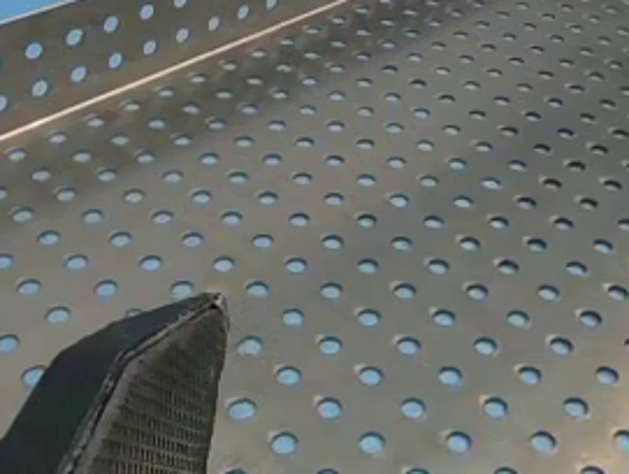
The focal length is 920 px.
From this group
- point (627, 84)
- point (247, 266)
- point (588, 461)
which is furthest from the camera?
point (627, 84)

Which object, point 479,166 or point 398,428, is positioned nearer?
point 398,428

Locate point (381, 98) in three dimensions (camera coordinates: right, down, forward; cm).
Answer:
(2.5, -5.0, 33.5)

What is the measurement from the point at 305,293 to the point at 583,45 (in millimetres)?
185

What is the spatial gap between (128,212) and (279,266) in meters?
0.052

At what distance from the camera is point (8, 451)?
0.242 ft

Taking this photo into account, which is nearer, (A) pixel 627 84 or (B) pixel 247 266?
(B) pixel 247 266

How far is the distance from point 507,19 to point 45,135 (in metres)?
0.193

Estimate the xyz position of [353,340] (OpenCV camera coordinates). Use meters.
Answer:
(0.011, 0.027, 0.243)

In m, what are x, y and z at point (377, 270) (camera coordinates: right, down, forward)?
(0.019, 0.010, 0.265)

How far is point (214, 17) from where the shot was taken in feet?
1.160

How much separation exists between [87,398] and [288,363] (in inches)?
6.31

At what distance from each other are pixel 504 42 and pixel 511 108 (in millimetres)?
52

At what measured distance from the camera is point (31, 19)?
1.004 ft

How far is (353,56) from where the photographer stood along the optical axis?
358mm

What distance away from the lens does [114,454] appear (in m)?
0.077

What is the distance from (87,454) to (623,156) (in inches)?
10.57

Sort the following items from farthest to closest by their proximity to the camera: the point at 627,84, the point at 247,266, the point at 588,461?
the point at 627,84 > the point at 247,266 > the point at 588,461

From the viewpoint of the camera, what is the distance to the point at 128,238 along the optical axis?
27.9 centimetres

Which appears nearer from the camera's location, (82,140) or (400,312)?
(400,312)

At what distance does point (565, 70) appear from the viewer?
0.351 m

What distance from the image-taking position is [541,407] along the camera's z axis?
0.224 metres

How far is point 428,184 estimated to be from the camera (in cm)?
29.7
